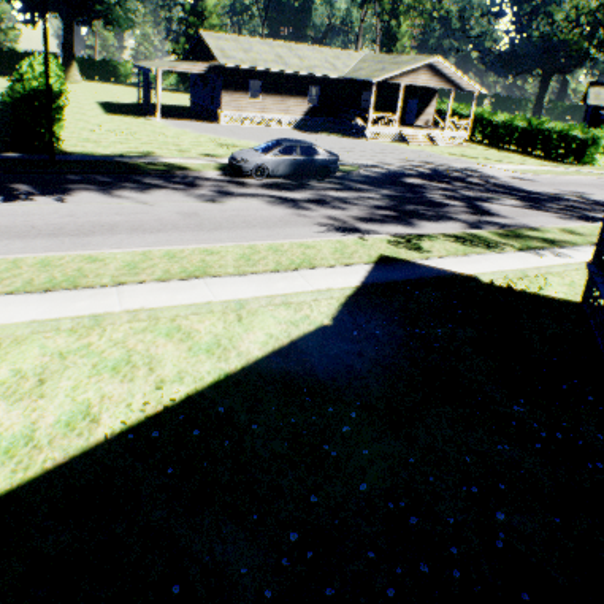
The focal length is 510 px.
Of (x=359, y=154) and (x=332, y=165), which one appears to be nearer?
(x=332, y=165)

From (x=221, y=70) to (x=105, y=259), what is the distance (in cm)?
2895

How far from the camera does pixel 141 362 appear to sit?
27.5 ft

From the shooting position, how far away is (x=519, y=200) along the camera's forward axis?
74.5ft

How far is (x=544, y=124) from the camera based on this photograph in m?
38.9

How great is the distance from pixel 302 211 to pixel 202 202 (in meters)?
3.45

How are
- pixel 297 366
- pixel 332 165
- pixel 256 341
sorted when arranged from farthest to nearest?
pixel 332 165 > pixel 256 341 > pixel 297 366

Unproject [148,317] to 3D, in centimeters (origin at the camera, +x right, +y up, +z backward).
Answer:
(-283, -26, -962)

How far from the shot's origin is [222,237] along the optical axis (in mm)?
14237

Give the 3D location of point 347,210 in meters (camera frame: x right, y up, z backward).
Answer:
(1.70, 3.37, -18.19)

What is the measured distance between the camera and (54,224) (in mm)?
13845

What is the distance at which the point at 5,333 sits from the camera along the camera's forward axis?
8705 millimetres

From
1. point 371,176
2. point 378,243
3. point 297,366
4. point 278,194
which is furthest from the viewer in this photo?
point 371,176

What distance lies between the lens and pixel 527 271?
541 inches

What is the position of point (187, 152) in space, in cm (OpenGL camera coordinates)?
(-584, 767, -2550)

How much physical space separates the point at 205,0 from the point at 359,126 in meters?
36.7

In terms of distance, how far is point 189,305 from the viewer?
10.1 metres

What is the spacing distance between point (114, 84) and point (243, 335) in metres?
68.9

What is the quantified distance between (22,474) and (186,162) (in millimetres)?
18613

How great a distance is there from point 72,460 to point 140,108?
4204 centimetres

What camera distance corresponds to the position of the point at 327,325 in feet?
33.0

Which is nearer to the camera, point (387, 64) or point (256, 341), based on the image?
point (256, 341)

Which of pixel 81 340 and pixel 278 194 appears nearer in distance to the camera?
pixel 81 340
